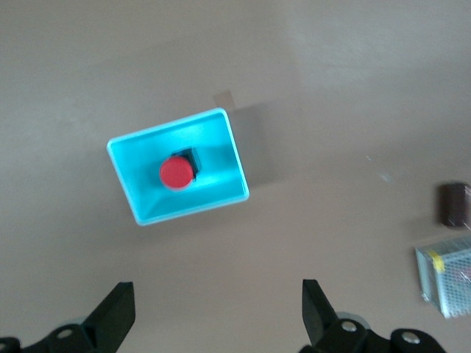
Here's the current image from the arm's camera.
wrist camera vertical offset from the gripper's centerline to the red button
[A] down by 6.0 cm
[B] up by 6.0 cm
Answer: [B]
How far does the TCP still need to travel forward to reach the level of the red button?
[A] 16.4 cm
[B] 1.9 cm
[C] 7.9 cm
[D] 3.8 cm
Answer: [A]
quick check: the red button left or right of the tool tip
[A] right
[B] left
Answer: [B]
